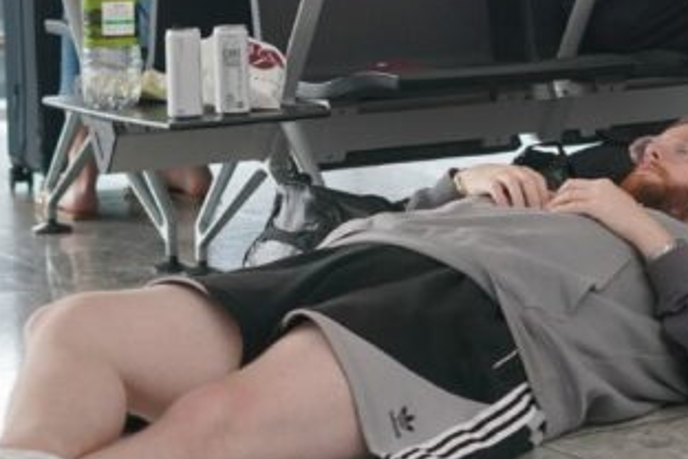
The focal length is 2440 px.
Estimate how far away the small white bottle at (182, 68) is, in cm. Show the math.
Edge pixels: (183, 28), (186, 118)
True size ≈ 16.4 cm
Size in the image = √((186 − 183)² + (118 − 28)²) = 90 px
Depth = focal length × true size ÷ size in the image = 2440 × 16.4 ÷ 90 = 444.6 cm
